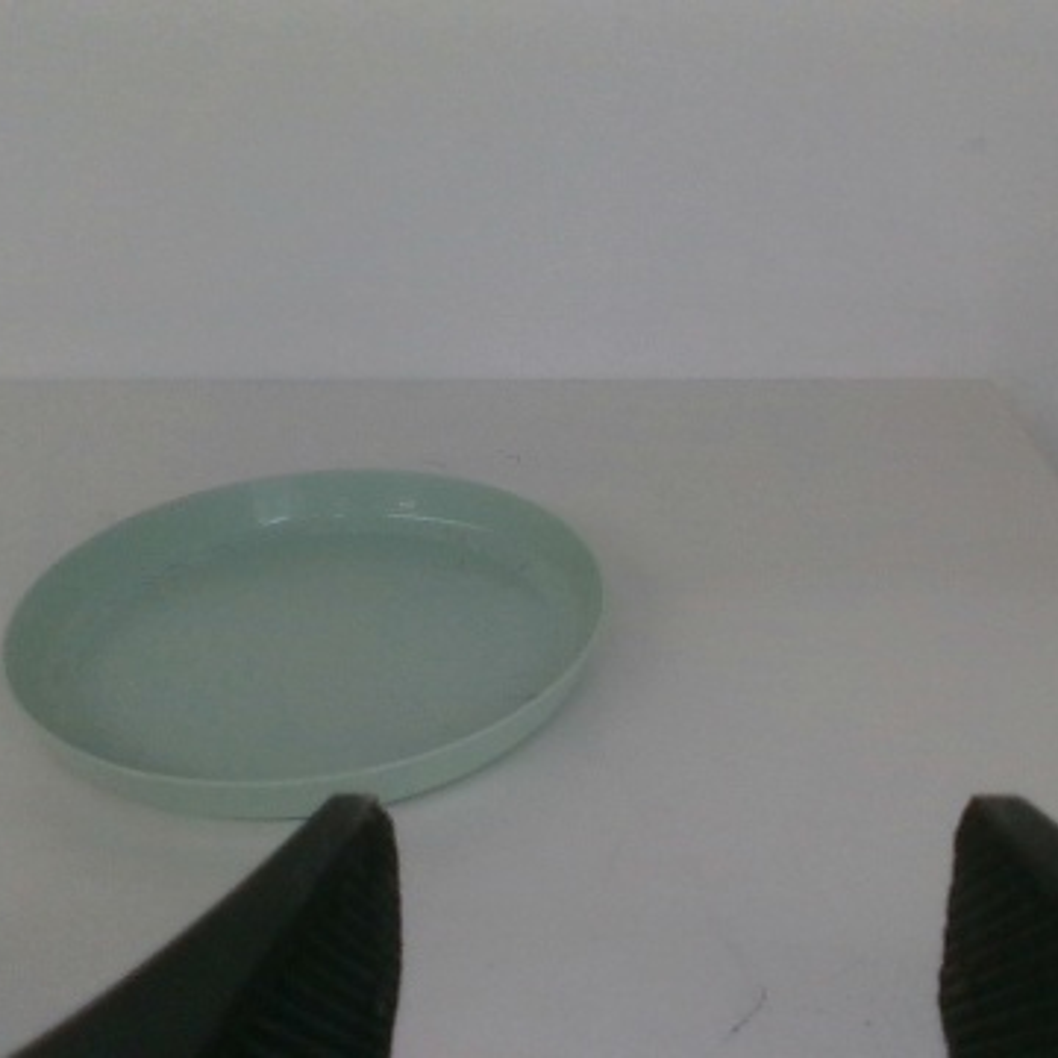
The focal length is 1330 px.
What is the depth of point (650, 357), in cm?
64.3
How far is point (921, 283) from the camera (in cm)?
62.6
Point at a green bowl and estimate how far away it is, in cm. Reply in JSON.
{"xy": [307, 642], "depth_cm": 44.3}
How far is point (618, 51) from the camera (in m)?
0.574
